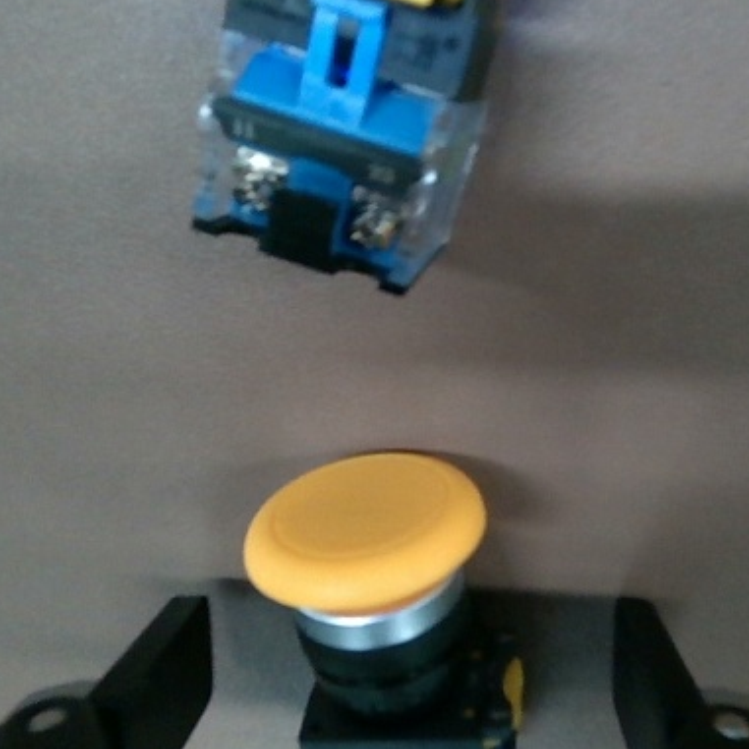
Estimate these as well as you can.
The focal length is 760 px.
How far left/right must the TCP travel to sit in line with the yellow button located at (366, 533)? Left by 0.5 cm.
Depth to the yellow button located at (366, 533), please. 11.7 cm.
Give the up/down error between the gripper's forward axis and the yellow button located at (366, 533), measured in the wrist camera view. Up by 3.6 cm.
